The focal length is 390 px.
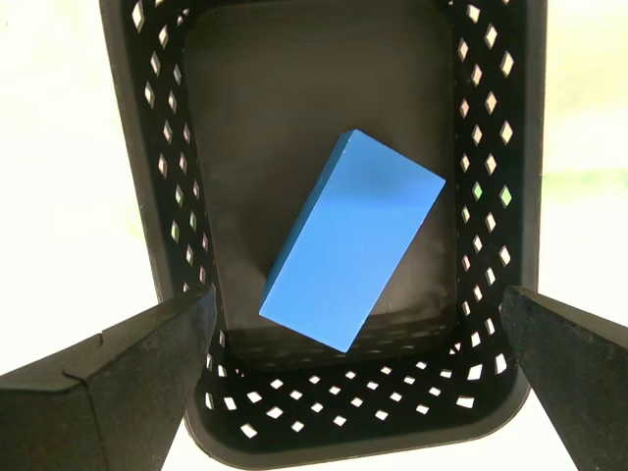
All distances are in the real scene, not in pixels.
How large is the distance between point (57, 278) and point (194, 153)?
0.310 ft

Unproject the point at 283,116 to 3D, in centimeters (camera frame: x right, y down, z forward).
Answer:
(-1.8, -5.6, 17.6)

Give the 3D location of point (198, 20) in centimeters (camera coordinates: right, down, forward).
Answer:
(-5.3, -9.4, 16.3)

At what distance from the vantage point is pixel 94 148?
176 millimetres

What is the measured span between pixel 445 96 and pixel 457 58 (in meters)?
0.017

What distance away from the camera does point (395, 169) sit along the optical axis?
0.471ft

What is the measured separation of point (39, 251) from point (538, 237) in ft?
0.725

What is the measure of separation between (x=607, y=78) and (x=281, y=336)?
0.209 meters

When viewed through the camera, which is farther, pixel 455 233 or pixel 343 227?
pixel 455 233

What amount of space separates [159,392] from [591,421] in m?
0.086

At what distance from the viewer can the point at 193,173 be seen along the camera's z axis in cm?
16.9

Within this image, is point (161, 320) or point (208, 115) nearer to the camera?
point (161, 320)

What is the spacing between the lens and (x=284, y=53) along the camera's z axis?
0.170 m

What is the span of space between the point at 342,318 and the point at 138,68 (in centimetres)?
11.5

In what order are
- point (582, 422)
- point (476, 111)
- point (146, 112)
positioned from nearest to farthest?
1. point (582, 422)
2. point (146, 112)
3. point (476, 111)

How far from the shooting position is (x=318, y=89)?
17.5cm

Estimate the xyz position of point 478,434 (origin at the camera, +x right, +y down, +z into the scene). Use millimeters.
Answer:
(64, 80, 156)

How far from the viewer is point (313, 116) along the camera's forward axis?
0.177 metres

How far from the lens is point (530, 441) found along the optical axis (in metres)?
0.233

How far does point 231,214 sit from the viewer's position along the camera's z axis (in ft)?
0.605

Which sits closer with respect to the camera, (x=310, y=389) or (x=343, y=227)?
(x=343, y=227)

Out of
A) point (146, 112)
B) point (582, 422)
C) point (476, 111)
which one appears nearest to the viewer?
point (582, 422)

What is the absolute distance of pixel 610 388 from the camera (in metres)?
0.070
